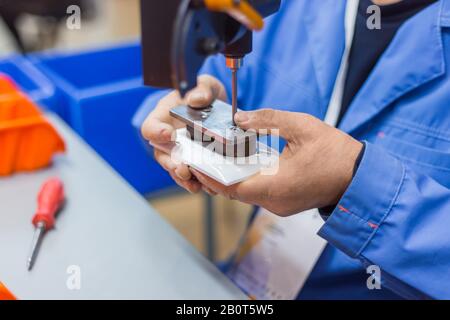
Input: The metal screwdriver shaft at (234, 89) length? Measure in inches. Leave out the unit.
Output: 3.1
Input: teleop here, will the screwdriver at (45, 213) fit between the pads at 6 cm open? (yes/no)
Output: yes
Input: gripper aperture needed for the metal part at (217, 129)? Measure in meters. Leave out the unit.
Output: 0.053
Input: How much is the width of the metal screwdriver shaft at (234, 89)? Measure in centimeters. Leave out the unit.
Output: 0.6
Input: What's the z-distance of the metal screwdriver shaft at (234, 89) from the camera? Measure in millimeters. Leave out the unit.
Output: 940
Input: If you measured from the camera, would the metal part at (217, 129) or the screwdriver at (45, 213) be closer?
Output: metal part
